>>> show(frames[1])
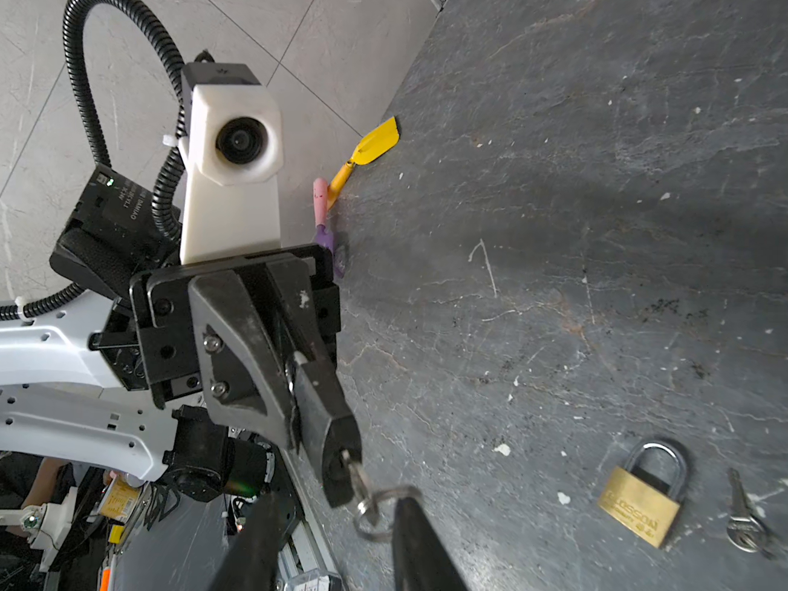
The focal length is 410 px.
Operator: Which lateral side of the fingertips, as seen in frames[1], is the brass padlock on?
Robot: right
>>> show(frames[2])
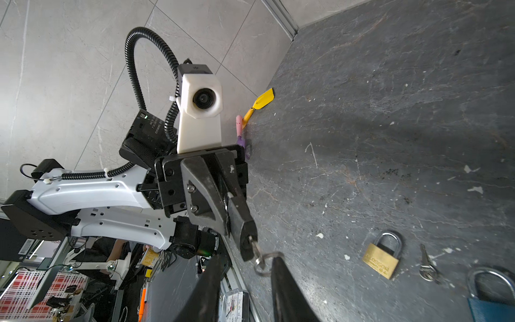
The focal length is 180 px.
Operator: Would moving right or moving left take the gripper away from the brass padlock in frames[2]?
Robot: left
